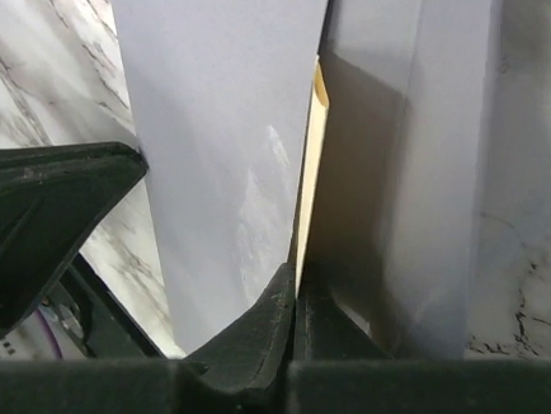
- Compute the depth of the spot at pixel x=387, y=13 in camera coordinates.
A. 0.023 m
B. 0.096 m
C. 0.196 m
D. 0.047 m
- B.
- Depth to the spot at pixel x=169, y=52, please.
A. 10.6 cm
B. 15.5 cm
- B.
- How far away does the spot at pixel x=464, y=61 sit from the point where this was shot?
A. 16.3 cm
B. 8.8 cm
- B.
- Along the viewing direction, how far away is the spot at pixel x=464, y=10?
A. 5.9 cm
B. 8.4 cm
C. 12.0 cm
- B.
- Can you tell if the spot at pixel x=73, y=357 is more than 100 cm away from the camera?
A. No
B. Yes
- A.
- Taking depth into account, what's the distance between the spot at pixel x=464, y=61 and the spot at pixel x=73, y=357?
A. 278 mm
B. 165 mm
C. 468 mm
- C.
